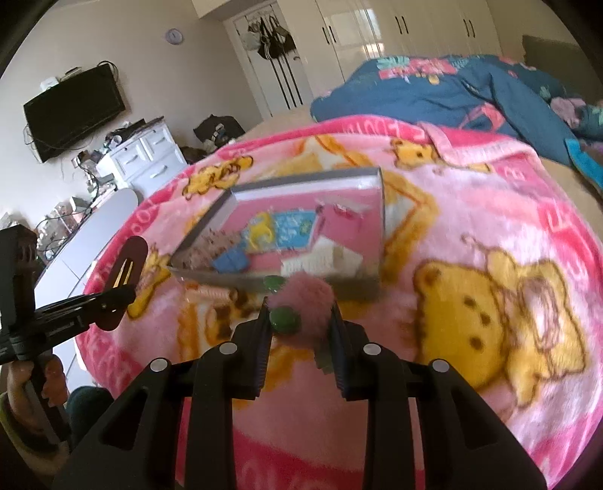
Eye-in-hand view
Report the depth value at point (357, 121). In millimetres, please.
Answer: The camera is separated from point (357, 121) by 496 millimetres.
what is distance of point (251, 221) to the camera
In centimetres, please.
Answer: In camera coordinates, point (251, 221) has a depth of 39.0 centimetres.
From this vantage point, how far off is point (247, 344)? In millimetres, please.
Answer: From the lens, point (247, 344) is about 80 millimetres away.
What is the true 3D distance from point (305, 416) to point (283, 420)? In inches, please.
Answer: The distance of point (305, 416) from point (283, 420) is about 0.8 inches.
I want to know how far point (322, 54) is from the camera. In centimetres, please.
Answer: The camera is separated from point (322, 54) by 183.7 centimetres.
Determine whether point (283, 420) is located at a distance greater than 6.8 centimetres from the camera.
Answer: yes
